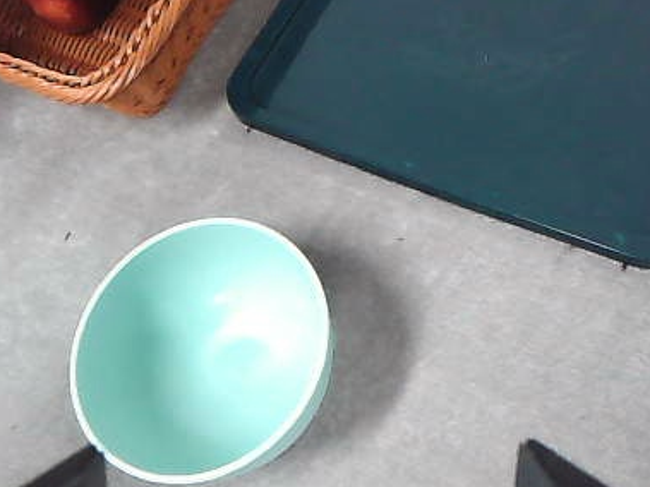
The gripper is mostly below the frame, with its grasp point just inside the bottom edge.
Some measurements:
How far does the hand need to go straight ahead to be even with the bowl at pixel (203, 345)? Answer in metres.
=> 0.230 m
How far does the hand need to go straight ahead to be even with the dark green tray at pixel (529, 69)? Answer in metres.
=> 0.305 m
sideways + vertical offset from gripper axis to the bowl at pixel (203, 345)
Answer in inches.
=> Left: 2.0 in, then down: 3.6 in
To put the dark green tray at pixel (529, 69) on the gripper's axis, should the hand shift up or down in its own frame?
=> Up
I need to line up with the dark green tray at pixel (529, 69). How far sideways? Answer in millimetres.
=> Right: 112 mm
